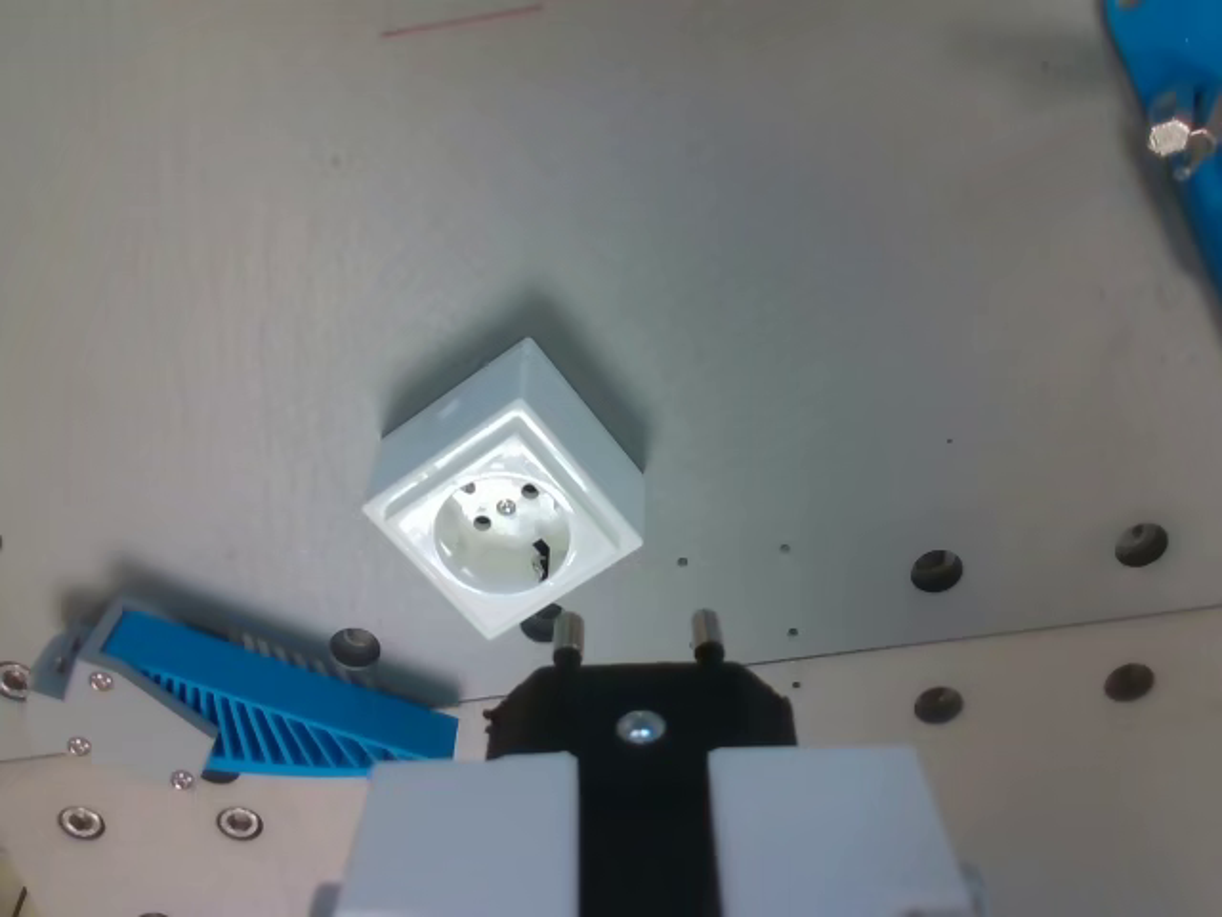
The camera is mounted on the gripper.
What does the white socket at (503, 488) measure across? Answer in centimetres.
Around 7.4 centimetres.
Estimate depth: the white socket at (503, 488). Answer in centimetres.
Around 35.2 centimetres.
